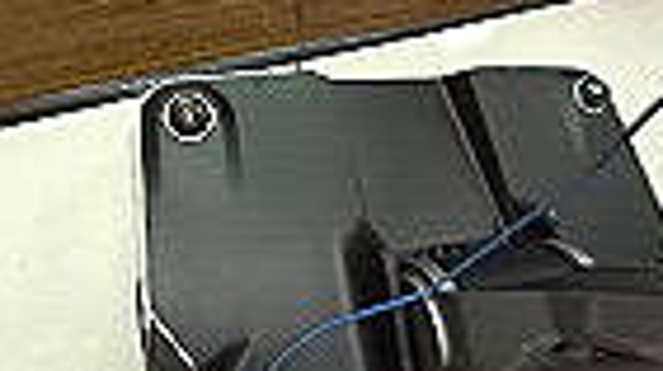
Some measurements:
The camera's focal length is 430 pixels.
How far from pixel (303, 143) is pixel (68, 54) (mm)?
roughly 503 millimetres
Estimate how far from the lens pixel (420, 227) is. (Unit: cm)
50.4 centimetres.
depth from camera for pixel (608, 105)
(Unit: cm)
Roughly 62.0 centimetres.
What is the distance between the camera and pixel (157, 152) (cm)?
Roughly 42.3 centimetres from the viewpoint.
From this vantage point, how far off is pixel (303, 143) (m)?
0.469 metres or so.
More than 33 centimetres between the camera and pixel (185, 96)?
yes
